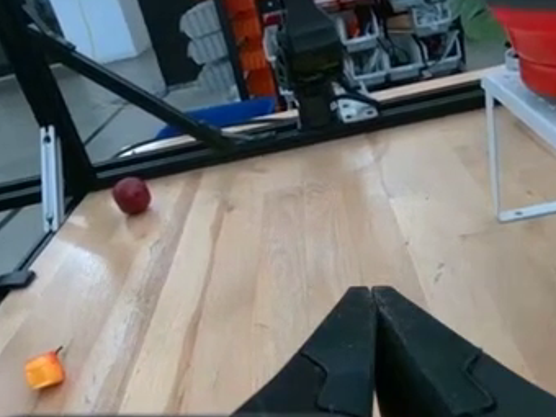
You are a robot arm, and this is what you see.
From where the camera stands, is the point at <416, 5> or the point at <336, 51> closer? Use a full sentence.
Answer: Comparing the point at <416, 5> and the point at <336, 51>, the smaller distance from the camera belongs to the point at <336, 51>.
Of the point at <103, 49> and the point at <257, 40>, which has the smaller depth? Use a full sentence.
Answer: The point at <103, 49> and the point at <257, 40> differ in depth, and the closer of them is the point at <257, 40>.
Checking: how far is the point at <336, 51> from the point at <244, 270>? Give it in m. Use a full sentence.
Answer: Measured in 3D, the distance from the point at <336, 51> to the point at <244, 270> is 0.35 meters.
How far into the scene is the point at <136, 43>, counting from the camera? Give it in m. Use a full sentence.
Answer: In camera coordinates, the point at <136, 43> has a depth of 5.31 meters.
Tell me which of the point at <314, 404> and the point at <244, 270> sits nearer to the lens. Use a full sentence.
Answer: Of the point at <314, 404> and the point at <244, 270>, nearest the camera position is the point at <314, 404>.
